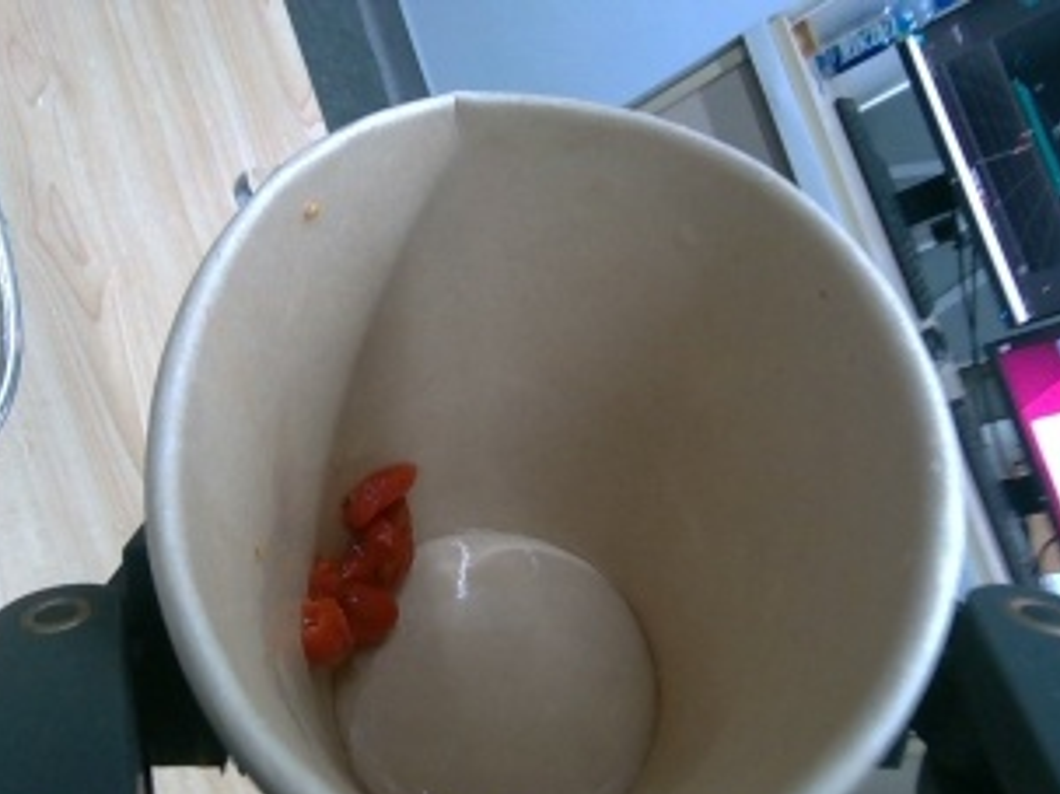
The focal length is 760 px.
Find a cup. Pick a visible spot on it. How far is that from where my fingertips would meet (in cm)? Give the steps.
Where the fingertips would meet: at (495, 464), depth: about 11.2 cm
Cup: at (676, 403), depth: about 12.2 cm
Ahead = object depth - fingertip depth = 12.2 - 11.2 = 1.0 cm
Right of the fingertips: about 3.0 cm
Down from the fingertips: about -0.9 cm
Straight-line distance = sqrt(ahead^2 + right^2 + down^2) = sqrt(1.0^2 + 3.0^2 + (-0.9)^2) = 3.3 cm
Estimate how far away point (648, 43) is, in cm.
135.5
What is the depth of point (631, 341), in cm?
12.3
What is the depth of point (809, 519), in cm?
8.9
